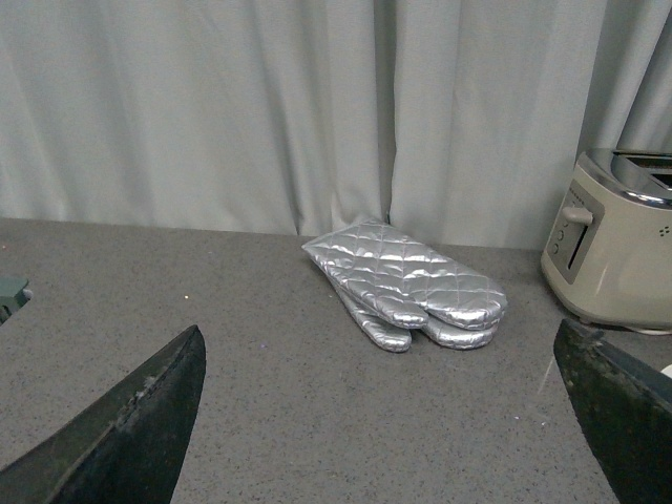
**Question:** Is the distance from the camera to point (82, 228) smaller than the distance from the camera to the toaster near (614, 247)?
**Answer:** no

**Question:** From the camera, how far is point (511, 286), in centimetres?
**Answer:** 60.3 centimetres

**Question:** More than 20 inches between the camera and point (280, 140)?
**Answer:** yes

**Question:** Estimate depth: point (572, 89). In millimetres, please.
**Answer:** 542 millimetres

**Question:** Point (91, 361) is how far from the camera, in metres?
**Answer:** 0.460 metres

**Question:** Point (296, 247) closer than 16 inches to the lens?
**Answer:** no

